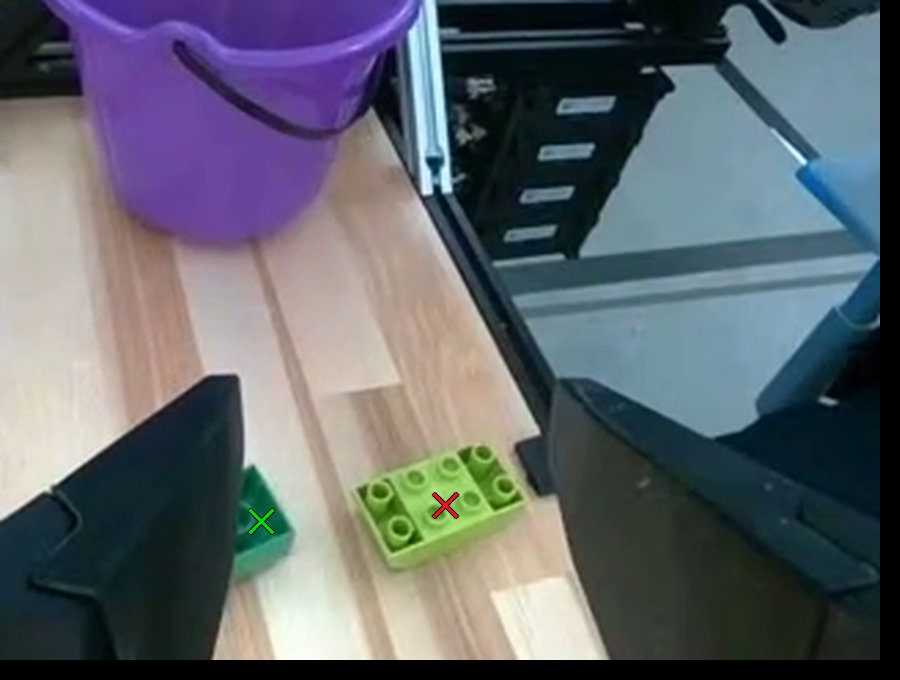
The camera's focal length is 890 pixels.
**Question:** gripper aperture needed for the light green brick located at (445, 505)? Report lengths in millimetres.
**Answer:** Roughly 35 millimetres

